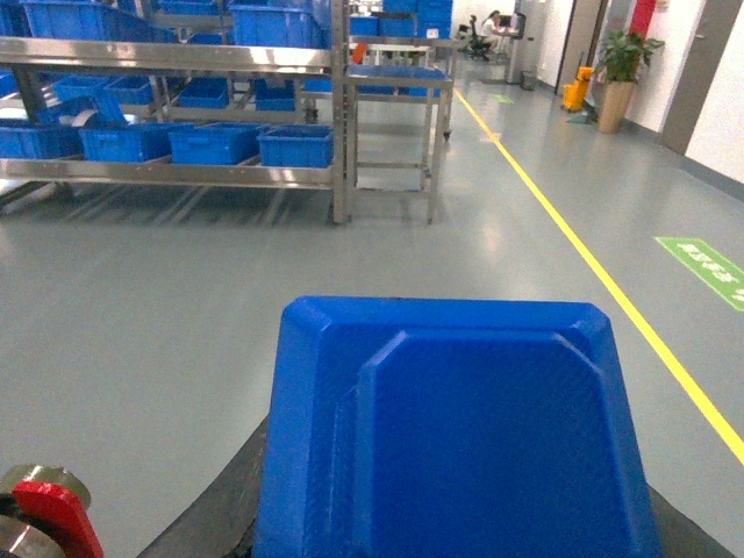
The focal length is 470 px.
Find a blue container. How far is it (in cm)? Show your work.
Pixel: (283, 142)
Edge pixels: (260, 145), (331, 145)
Apparent size = 331 - 260 = 71 px
Physical size ~ 35.5 cm
Depth = focal length * physical size / apparent size = 470 * 35.5 / 71 = 235.0 cm
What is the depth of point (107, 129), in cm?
238.0
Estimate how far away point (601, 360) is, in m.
0.066
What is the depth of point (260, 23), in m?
2.053
